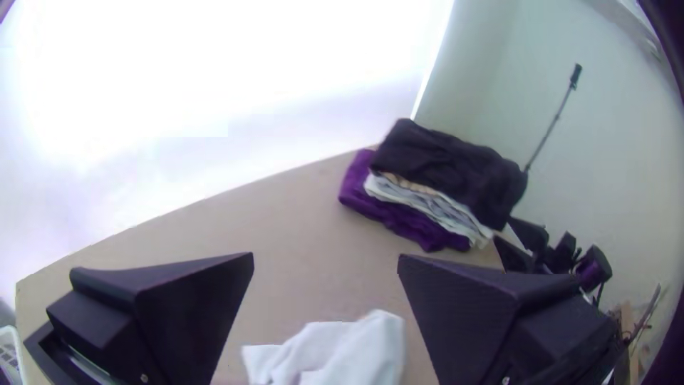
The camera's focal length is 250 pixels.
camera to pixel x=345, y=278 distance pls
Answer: It's roughly 40.6cm from the lens.
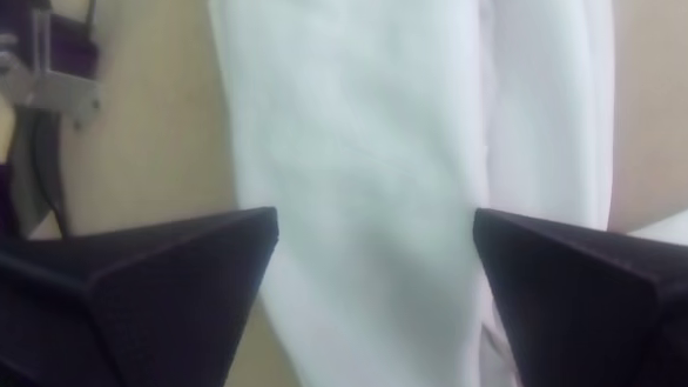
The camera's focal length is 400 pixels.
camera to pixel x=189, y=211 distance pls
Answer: It's roughly 25.0cm from the lens.
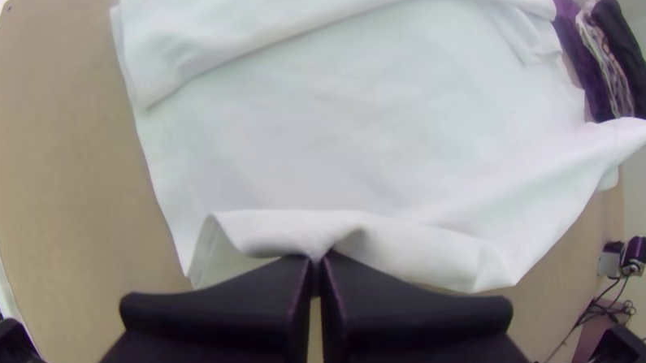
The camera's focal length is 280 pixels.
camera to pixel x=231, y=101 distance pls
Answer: It's roughly 18.7cm from the lens.
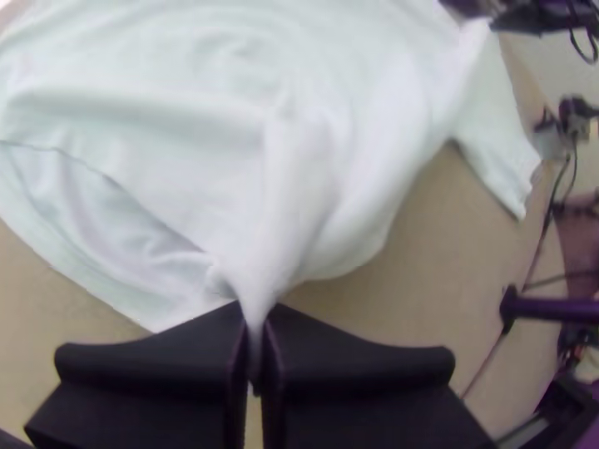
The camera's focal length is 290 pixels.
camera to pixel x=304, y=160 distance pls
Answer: It's roughly 20.1cm from the lens.
